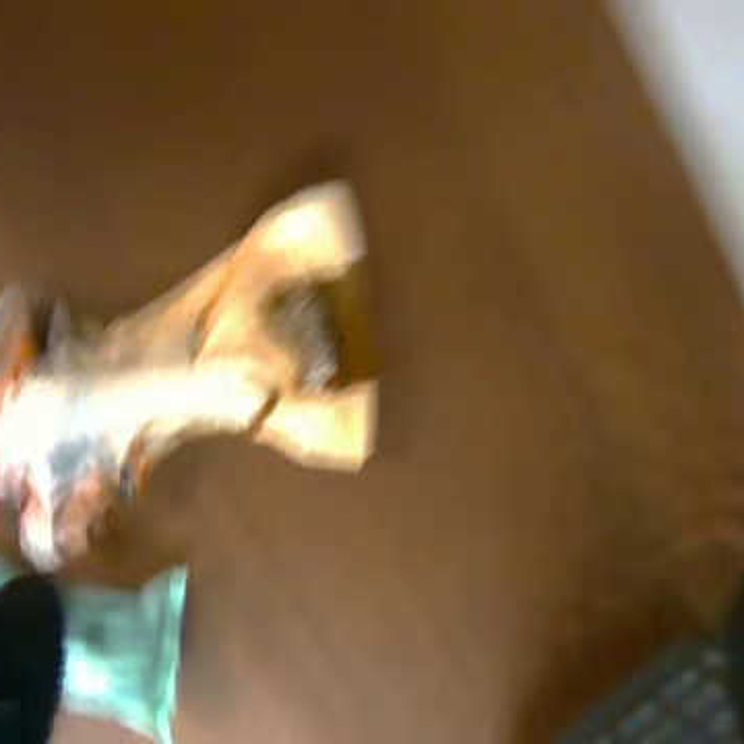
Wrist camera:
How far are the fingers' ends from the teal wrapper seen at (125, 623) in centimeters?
32 cm
